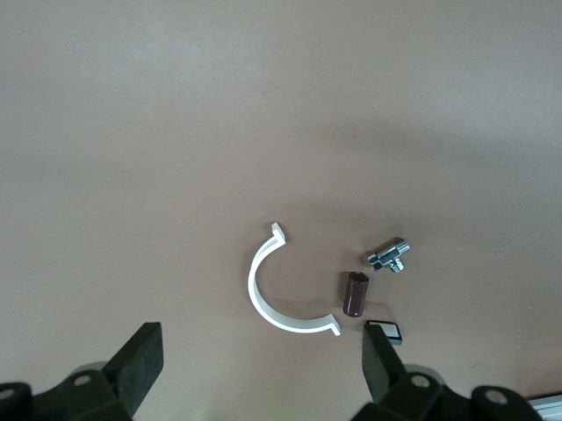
**Quick one: lateral offset from the jaws to the metal fitting near [387, 256]? In m, please.**
right by 0.156

**Would moving the gripper 0.7 metres in its pointing direction leave it still before the metal fitting near [387, 256]? Return a boolean.**
False

